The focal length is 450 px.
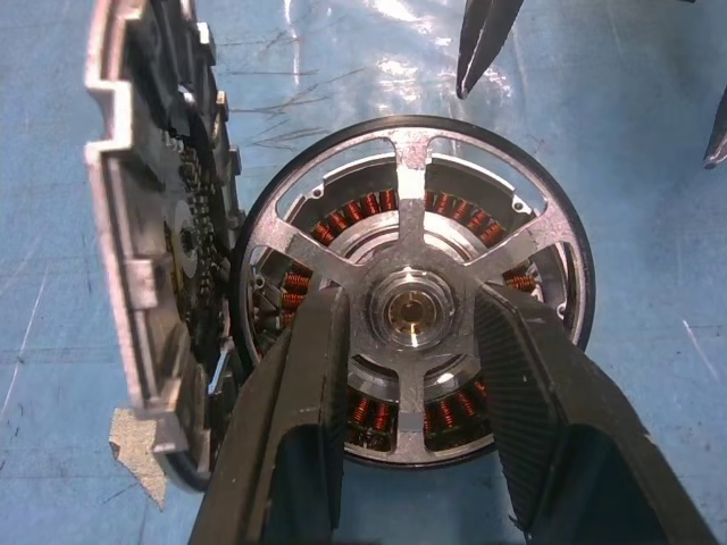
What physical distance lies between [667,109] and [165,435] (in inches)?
8.50

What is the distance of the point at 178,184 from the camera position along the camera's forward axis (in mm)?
85

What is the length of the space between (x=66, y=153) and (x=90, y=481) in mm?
148

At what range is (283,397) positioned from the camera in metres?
0.068

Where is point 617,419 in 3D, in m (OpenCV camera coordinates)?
(0.036, 0.021, 0.062)

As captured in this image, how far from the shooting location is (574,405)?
0.064 metres

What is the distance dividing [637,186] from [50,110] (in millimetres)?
271

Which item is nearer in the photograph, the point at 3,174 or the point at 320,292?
the point at 320,292

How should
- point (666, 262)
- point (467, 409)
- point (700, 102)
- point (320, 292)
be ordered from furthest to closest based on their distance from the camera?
1. point (700, 102)
2. point (666, 262)
3. point (467, 409)
4. point (320, 292)

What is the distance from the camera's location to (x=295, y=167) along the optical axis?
103 millimetres

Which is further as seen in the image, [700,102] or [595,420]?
[700,102]

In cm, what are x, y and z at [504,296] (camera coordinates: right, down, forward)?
(2.8, 0.5, 8.8)

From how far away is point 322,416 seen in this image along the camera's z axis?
64 mm

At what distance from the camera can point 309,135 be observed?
0.197m

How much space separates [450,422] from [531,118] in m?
0.133

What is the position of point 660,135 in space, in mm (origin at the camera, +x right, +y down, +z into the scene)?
(120, -56, 180)

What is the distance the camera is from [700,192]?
0.169 meters

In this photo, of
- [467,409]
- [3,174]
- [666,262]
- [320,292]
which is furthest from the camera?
[3,174]

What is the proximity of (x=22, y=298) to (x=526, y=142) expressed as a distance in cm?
21.7

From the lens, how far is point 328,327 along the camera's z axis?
0.080 meters

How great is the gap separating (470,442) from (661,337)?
0.078 metres

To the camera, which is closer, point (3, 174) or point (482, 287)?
point (482, 287)

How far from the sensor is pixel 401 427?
120 mm
